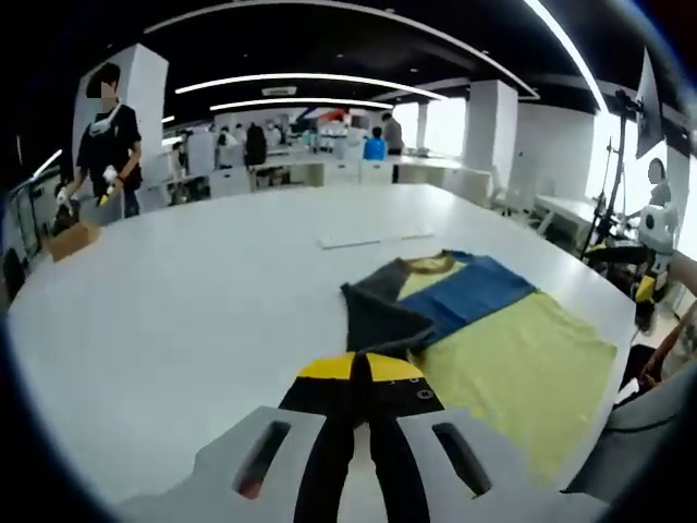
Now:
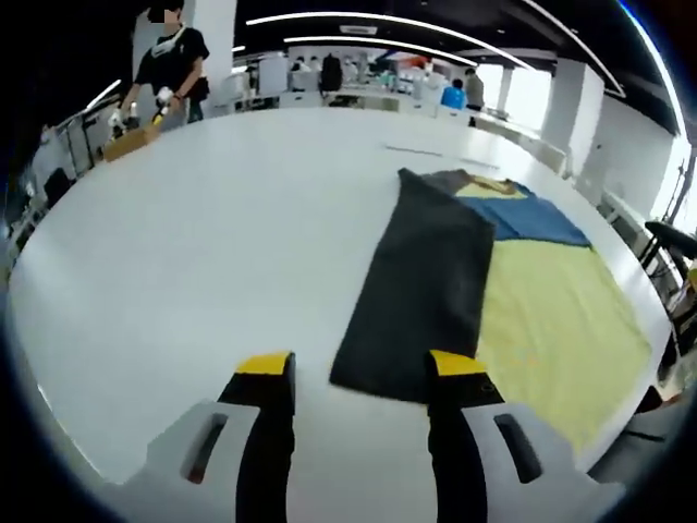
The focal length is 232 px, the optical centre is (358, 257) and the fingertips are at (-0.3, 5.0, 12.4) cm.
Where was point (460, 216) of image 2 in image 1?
[406, 329]
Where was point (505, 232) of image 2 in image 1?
[453, 324]
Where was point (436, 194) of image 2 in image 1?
[380, 309]
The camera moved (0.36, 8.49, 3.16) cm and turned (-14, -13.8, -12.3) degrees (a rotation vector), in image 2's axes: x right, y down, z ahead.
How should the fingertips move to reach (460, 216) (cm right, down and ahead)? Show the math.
Match in image 1: (406, 329)
Lens distortion: too large to triangulate
Depth ≈ 23.9 cm
Right of the camera ≈ 11.4 cm
Down from the camera ≈ -4.6 cm
From the fingertips = (right, down, depth) - fingertips = (11.4, -4.6, 23.9) - (-0.3, 5.0, 12.4) = (11.7, -9.6, 11.5) cm
Between the fingers? no
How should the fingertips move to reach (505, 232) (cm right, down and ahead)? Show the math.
Match in image 1: (453, 324)
Lens distortion: too large to triangulate
Depth ≈ 23.7 cm
Right of the camera ≈ 17.7 cm
Down from the camera ≈ -3.0 cm
From the fingertips = (right, down, depth) - fingertips = (17.7, -3.0, 23.7) - (-0.3, 5.0, 12.4) = (18.0, -8.0, 11.3) cm
Between the fingers? no
